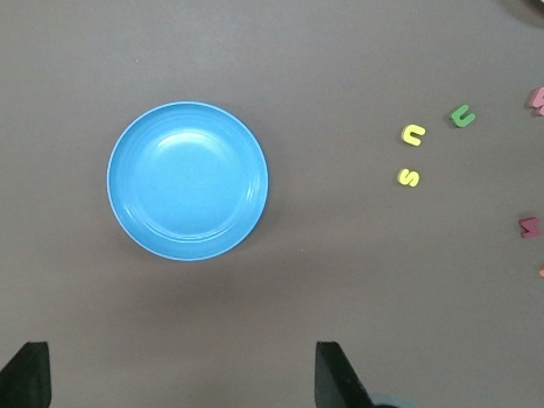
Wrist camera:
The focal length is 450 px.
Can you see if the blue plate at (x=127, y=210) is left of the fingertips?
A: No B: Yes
B: Yes
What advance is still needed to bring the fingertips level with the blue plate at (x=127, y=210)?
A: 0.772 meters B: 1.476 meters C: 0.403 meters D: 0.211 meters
C: 0.403 meters
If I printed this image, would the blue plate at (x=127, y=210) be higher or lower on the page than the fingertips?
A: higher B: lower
A: higher
